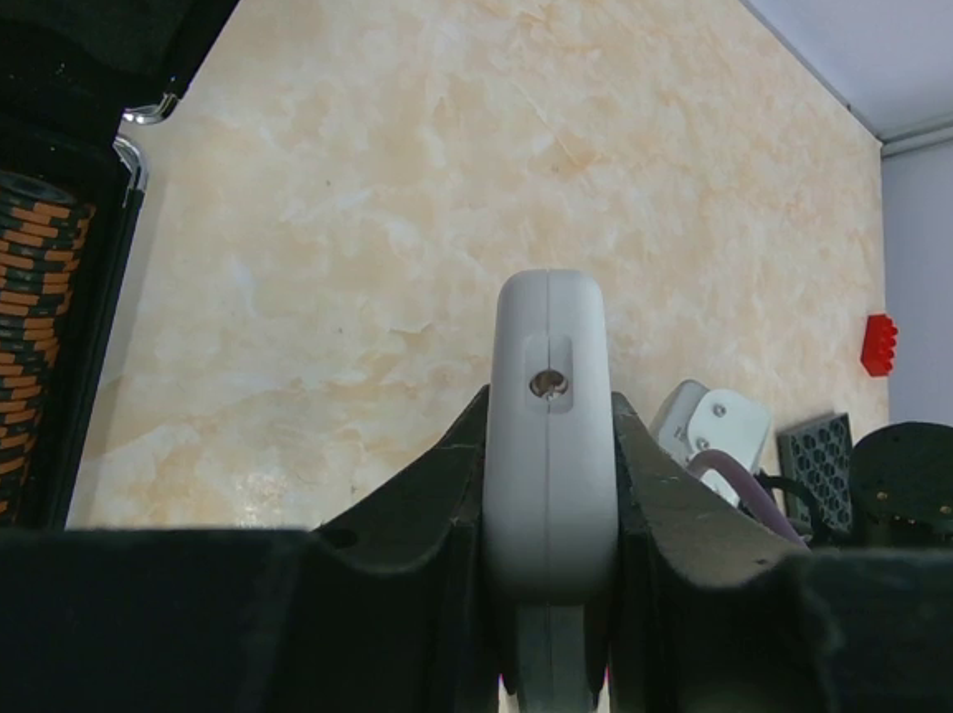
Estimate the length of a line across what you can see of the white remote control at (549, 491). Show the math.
Real span ≈ 1.7 cm
Endpoints: (483, 491), (616, 491)
Span in the image = 616 − 483 = 133 px
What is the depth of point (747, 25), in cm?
68.3
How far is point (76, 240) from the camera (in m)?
0.239
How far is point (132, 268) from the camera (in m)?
0.283
